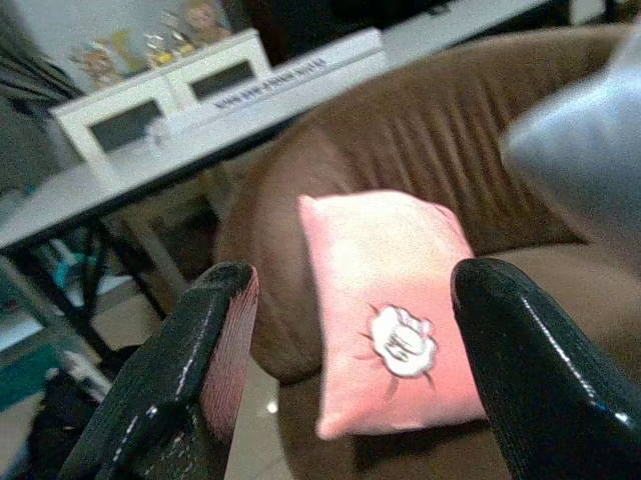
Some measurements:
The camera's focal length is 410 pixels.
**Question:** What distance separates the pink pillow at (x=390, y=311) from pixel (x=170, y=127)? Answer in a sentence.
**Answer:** The real-world distance between the pink pillow at (x=390, y=311) and pixel (x=170, y=127) is approximately 895 millimetres.

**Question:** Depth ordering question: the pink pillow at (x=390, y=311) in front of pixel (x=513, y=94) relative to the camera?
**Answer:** yes

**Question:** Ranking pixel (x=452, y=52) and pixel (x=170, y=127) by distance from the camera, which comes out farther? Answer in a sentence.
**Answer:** From the camera's viewpoint, the farther of pixel (x=452, y=52) and pixel (x=170, y=127) is pixel (x=170, y=127).

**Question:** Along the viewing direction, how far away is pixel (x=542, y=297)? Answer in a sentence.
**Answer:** Pixel (x=542, y=297) is at a depth of 75 millimetres.

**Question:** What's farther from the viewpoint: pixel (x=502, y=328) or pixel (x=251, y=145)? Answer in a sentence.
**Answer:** Measured from the camera, the farther of pixel (x=502, y=328) and pixel (x=251, y=145) is pixel (x=251, y=145).

